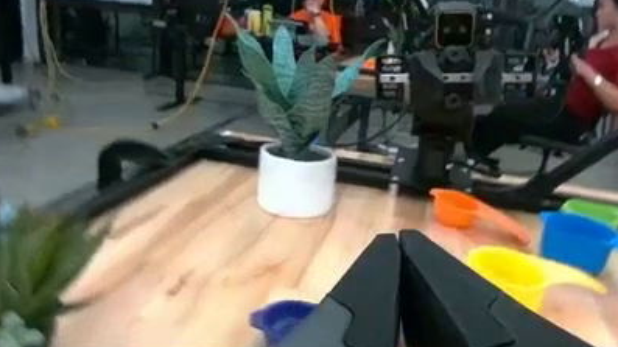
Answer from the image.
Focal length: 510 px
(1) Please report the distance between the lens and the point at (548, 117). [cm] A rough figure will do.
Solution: 202
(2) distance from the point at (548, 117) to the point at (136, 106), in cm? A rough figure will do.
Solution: 381
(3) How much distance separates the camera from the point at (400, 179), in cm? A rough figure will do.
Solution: 75
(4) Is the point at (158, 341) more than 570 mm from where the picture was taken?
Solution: no
